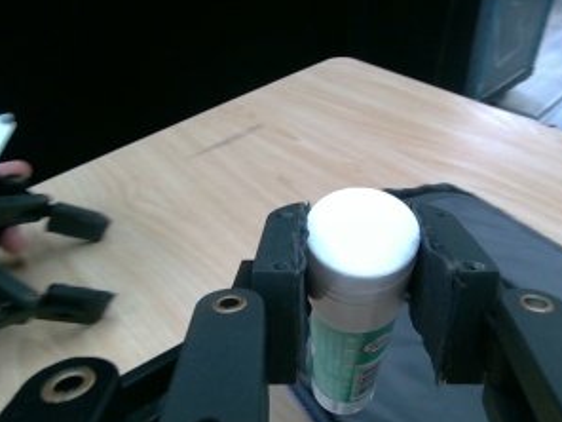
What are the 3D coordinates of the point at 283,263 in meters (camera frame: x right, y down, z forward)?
(0.001, 0.009, 0.075)

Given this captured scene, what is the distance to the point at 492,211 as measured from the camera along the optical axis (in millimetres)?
291

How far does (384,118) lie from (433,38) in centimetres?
95.3

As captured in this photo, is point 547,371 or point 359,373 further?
point 359,373

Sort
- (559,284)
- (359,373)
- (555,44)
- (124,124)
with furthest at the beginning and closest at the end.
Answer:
(555,44) > (124,124) > (559,284) > (359,373)

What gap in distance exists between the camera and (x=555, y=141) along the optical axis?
0.379 metres

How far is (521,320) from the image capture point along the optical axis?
61mm

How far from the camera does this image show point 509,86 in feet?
5.282

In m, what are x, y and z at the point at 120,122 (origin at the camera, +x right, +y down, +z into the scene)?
(-0.281, -0.156, 0.762)

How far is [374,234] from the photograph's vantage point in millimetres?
88

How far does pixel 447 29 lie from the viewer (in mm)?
1235

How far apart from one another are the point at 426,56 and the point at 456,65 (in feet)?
0.535

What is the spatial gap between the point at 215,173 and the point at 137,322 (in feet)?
0.531

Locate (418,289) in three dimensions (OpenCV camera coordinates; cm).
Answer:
(3.0, 1.7, 8.7)

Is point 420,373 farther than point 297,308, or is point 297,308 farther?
point 420,373

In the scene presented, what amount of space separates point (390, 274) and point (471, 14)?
142.8 cm

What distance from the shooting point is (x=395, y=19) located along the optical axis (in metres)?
1.122

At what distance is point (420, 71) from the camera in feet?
4.164

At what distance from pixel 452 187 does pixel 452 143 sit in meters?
0.093

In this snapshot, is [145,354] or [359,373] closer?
[359,373]

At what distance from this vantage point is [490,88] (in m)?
1.520

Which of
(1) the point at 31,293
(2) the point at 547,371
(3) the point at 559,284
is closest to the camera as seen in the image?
(2) the point at 547,371

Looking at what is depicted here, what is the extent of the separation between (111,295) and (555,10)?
118.71 inches
